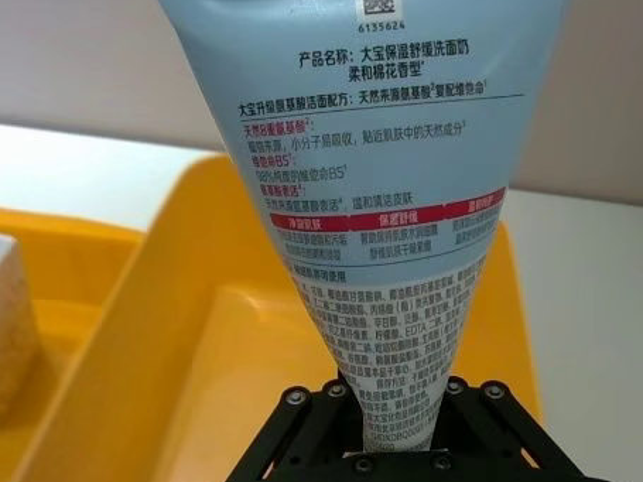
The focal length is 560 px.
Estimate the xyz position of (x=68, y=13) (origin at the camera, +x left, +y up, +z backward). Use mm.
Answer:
(197, 178, -465)

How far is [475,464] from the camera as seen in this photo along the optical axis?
113 mm

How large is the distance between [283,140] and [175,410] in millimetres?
290

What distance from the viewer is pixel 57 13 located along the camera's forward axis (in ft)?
1.527

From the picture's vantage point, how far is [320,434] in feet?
0.452

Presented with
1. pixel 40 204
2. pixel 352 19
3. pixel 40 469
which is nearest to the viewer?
pixel 352 19

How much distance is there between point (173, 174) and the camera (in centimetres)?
51.6

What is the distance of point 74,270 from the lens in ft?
1.249

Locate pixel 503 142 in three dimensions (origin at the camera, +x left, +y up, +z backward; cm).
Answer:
(-3.3, 1.8, -9.9)

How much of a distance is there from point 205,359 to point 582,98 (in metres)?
0.382

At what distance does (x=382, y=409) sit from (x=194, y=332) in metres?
0.271

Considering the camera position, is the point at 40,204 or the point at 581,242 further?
the point at 581,242

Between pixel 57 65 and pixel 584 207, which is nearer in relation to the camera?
pixel 57 65

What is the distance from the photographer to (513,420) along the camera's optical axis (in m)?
0.138

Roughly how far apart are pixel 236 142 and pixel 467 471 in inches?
3.17

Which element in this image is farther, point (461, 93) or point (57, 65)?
point (57, 65)

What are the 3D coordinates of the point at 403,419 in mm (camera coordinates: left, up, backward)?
(-19, -42, -128)

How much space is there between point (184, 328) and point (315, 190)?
287mm

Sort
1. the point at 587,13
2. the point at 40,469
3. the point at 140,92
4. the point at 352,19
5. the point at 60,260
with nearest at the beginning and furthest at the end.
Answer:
the point at 352,19
the point at 40,469
the point at 60,260
the point at 587,13
the point at 140,92

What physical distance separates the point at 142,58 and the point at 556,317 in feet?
1.341

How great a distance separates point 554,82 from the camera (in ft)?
1.530

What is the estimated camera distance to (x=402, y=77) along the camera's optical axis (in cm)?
8.9

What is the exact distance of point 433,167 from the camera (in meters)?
0.095
